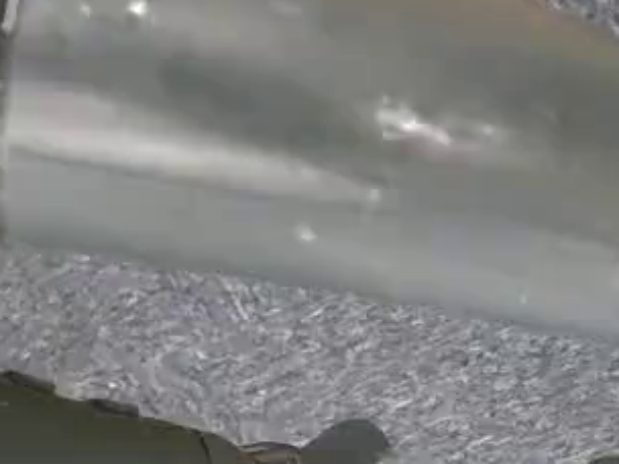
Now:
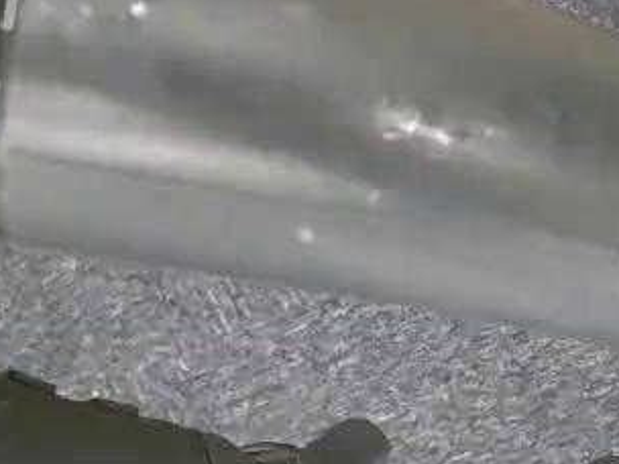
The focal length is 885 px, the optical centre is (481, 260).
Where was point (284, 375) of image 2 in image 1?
[301, 362]
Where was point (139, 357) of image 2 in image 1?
[155, 346]
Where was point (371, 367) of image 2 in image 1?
[389, 351]
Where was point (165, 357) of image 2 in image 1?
[182, 346]
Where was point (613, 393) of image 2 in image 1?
out of view
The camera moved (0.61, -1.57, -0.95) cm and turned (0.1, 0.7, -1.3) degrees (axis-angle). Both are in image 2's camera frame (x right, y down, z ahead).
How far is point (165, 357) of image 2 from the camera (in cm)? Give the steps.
Match in image 1: (182, 346)
Lens distortion: small
Corrected for the turn = (182, 346) rotated by (-0.1, -0.7, 1.3) degrees = (168, 341)
Disparity in y = 341 - 357 = -16 px
Pixels from centre = 341 - 260 = 81 px
Depth = (focal length * move down - pixels from centre * move ahead) / disparity = (885 * (-1.57) - 81 * (-0.95)) / (-16) = (-1389.45 - (-76.95)) / (-16) = -1312.5 / (-16) = 82.0 cm
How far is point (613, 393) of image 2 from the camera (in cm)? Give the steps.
Match in image 1: out of view, so can't triangulate
Estimated depth ~ 74.7 cm
